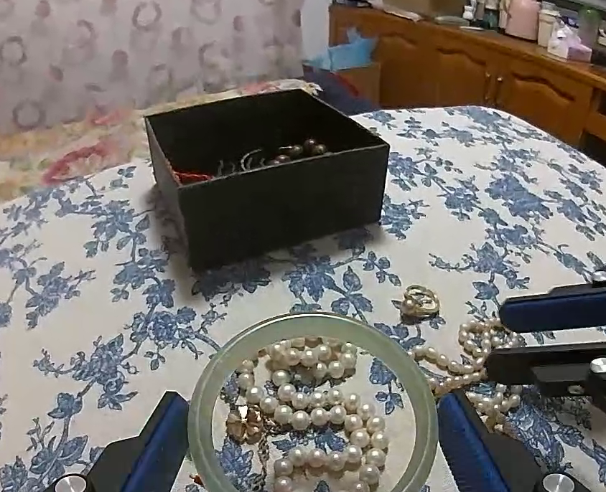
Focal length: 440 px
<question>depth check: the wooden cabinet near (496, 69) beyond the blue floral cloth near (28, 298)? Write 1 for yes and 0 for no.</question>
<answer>1</answer>
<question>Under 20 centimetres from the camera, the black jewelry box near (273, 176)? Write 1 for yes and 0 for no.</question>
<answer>0</answer>
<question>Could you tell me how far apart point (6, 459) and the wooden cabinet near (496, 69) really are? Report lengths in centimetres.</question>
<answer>around 167.2 centimetres</answer>
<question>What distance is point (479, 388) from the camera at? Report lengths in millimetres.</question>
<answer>around 186 millimetres</answer>
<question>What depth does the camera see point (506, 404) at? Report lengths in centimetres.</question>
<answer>around 17.4 centimetres</answer>
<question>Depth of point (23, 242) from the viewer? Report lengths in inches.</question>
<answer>around 11.0 inches</answer>
